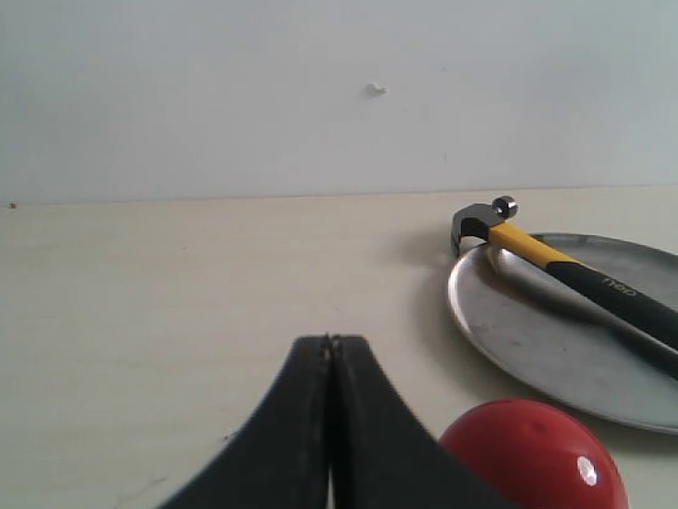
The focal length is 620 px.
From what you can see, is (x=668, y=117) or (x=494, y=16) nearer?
(x=494, y=16)

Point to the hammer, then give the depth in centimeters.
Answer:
(581, 282), 50.2 centimeters

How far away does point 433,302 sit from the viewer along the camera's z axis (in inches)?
20.84

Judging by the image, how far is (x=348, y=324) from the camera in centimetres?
49.6

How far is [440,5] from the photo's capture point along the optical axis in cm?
59.9

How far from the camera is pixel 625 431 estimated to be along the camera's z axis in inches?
15.93

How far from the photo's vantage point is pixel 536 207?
71.0 centimetres

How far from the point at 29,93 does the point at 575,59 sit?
1.835 ft

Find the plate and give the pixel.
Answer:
(530, 344)

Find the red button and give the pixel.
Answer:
(535, 470)

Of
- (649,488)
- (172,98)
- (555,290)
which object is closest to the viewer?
(649,488)

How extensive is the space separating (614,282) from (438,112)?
0.272 meters

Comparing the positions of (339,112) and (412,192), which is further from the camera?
(412,192)

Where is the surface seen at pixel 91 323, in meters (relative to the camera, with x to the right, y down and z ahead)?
(-0.193, 0.053, 0.484)

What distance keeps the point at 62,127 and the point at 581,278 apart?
1.651 feet

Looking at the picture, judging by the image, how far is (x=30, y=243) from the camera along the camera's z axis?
594 mm

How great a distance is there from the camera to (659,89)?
70.6cm

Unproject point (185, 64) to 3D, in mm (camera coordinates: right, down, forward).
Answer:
(-150, -185, 591)

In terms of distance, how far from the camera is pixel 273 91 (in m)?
0.623

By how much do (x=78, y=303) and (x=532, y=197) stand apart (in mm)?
509
